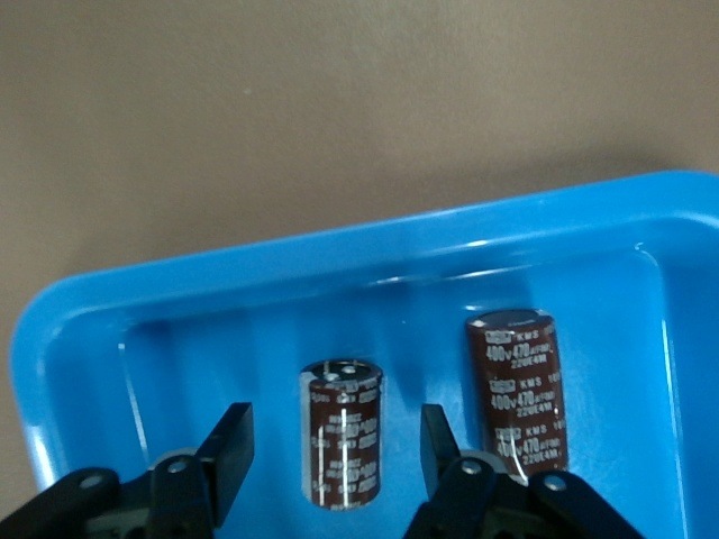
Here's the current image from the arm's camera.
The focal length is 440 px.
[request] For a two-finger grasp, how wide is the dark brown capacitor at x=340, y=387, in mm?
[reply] 26mm wide.
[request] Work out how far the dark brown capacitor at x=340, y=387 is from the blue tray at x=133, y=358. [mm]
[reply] Approximately 96mm.
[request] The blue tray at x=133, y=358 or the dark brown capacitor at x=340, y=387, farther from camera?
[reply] My answer is the blue tray.
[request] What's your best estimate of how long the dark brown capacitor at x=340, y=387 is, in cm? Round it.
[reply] I'd guess 5cm.
